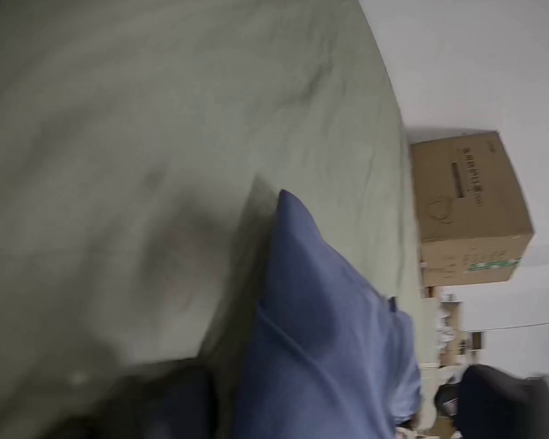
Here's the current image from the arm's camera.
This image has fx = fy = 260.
> Calculate the distance from the spot at (468, 306) to the spot at (540, 259). In meters, please. A rough figure will do.
approx. 1.1 m
> depth from camera for the spot at (526, 296)
In meters, please. A rough figure will do.
approx. 1.7 m
> Tell me the distance from the camera to the spot at (461, 243). In meters, please. A rough figure will do.
approx. 0.8 m
> How far back from the lens is the spot at (540, 259), in meters? A rough figure will do.
approx. 1.4 m
> Which one is more distant from the lens: the spot at (313, 48) or the spot at (198, 176)?
the spot at (313, 48)
